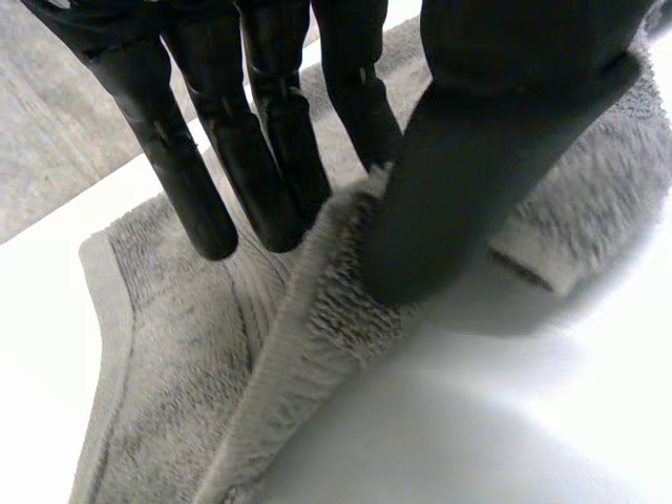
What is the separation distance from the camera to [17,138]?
0.49m

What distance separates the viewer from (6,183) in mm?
497

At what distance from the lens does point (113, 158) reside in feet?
1.87

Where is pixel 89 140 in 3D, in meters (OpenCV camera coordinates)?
(-0.331, -0.154, 0.547)

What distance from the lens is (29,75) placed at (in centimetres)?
49.3

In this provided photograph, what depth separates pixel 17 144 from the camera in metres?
0.50

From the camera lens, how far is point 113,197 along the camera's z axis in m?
0.49

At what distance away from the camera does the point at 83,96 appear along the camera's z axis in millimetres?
533

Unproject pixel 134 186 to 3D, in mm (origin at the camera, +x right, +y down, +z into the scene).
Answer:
(-246, -84, 499)

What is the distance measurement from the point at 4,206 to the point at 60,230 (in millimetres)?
101

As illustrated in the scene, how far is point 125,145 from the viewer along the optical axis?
57.6 centimetres

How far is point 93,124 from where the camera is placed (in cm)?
54.6

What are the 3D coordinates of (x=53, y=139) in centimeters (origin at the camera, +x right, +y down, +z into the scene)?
(-36.1, -14.8, 51.9)
